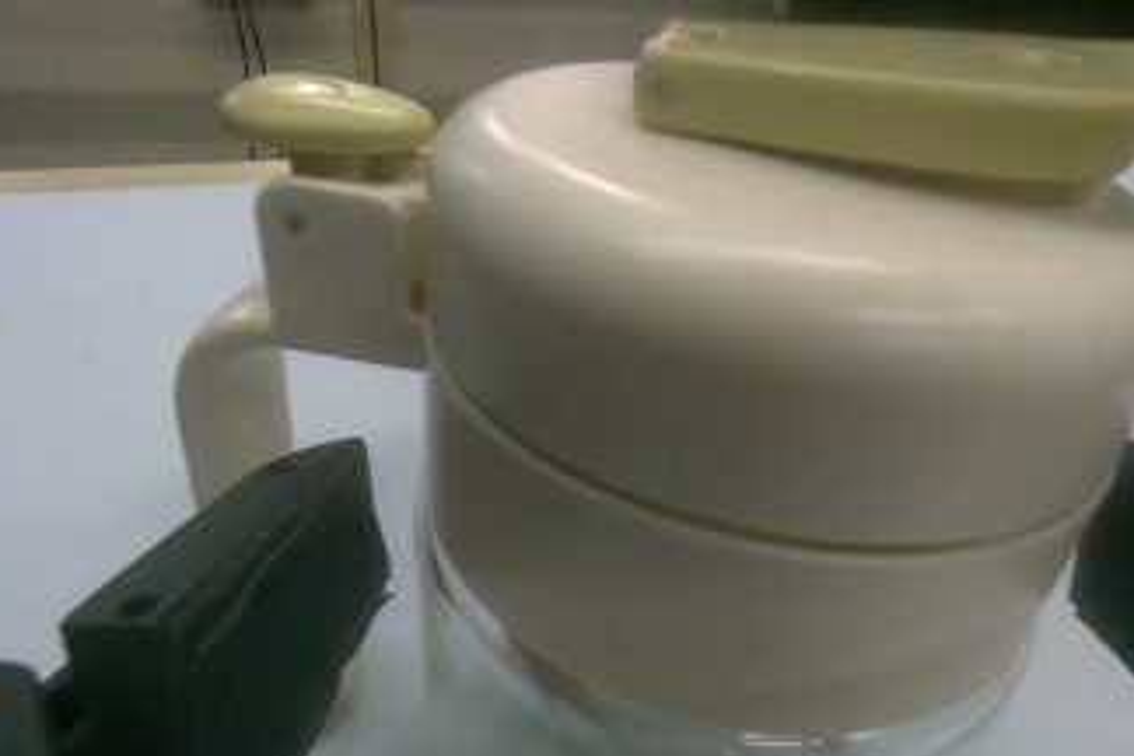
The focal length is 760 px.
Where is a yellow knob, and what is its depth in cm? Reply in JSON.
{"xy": [344, 127], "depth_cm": 7.8}
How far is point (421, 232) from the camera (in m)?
0.080
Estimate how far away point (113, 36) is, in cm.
108.9
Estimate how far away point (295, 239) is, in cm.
8.1
